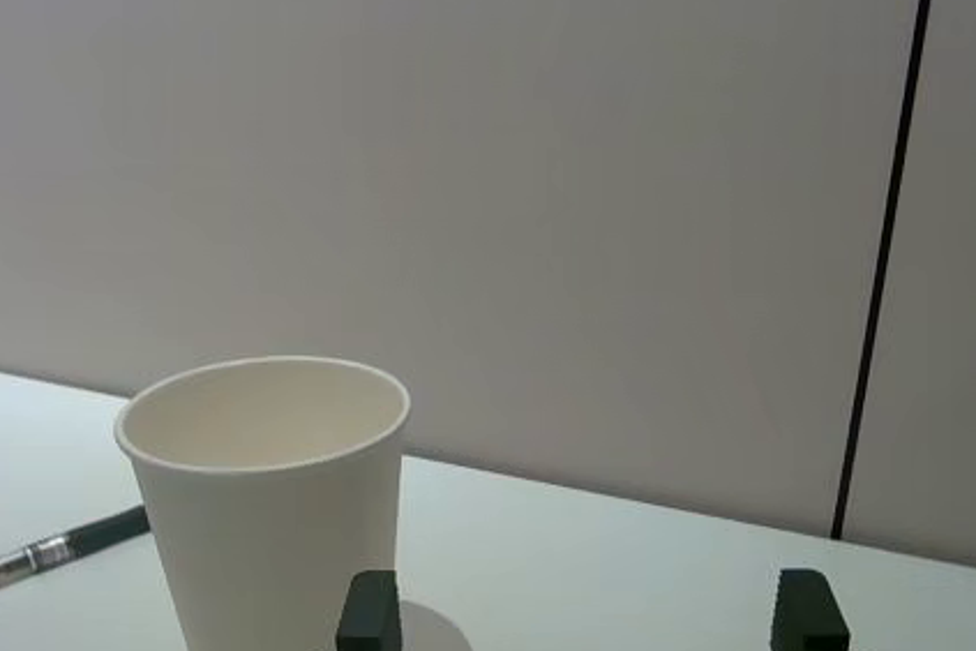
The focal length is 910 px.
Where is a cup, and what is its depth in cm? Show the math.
Location: (257, 520)
Edge pixels: (165, 572), (397, 494)
Span in the image = √((397 - 165)² + (572 - 494)²) = 245 px
Real span ≈ 7.3 cm
Depth = focal length · real span / span in the image = 910 · 7.3 / 245 = 27.1 cm
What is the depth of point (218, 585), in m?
0.27
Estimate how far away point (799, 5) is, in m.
0.35
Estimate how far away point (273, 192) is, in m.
0.48
